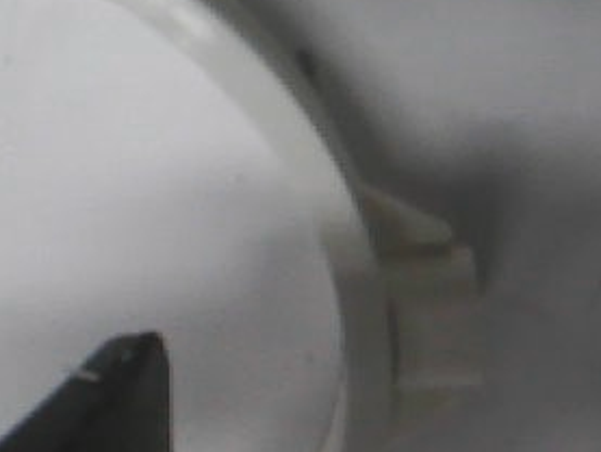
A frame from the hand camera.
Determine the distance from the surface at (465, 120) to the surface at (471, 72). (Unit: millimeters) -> 7 millimeters
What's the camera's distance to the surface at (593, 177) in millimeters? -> 148 millimeters
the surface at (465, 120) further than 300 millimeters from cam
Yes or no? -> no
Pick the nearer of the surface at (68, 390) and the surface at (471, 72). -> the surface at (68, 390)
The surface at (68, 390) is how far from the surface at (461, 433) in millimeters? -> 73 millimeters
